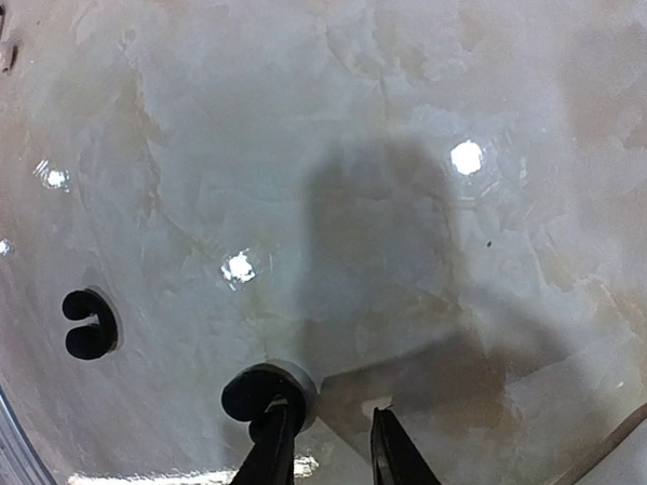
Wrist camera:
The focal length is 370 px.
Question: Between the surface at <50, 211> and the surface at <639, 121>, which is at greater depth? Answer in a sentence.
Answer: The surface at <50, 211> is deeper.

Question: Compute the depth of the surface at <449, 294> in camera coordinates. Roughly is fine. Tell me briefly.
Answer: 9 cm, roughly.

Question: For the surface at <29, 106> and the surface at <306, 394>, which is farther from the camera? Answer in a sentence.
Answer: The surface at <29, 106> is the farther one.

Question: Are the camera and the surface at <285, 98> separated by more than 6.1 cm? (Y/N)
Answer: Y

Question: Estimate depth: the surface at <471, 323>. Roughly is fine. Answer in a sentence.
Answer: I'd say 9 cm.

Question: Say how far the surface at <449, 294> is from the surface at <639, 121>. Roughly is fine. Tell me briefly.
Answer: Around 7 cm, point to point.

